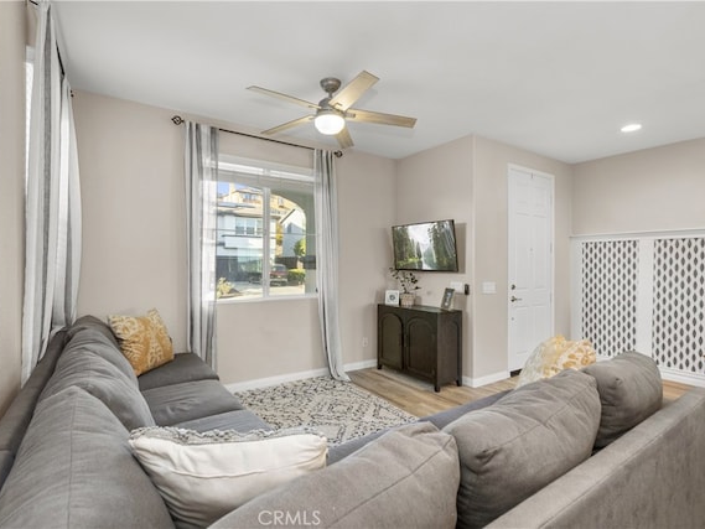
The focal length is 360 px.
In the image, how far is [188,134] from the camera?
325 cm

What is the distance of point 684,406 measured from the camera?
4.72 feet

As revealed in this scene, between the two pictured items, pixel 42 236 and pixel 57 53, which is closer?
pixel 42 236

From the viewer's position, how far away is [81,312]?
2845mm

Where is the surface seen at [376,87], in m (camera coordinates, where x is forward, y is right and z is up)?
(2.80, 0.18, 1.36)

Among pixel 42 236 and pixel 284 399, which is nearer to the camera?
pixel 42 236

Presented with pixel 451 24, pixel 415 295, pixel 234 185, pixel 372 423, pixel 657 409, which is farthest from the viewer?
pixel 415 295

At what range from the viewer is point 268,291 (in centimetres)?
384

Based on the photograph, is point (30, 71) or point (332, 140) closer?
point (30, 71)

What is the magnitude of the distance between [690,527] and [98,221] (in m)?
3.94

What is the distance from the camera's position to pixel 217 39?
220 cm

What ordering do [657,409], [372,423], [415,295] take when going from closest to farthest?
[657,409] → [372,423] → [415,295]

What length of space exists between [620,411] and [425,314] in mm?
2584

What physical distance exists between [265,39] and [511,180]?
3166 mm

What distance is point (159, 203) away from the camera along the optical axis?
10.5 ft

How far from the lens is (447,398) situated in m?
3.57

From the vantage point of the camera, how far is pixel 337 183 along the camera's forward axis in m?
4.28

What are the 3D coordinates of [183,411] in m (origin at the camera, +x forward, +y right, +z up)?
(1.97, -0.93, -0.82)

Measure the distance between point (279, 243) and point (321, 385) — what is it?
1.59 metres

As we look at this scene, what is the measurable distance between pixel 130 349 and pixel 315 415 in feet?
5.07

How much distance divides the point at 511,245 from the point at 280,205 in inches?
105

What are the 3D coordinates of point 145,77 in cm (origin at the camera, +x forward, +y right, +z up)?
(265, -155, 140)

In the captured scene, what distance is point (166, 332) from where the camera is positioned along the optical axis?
114 inches
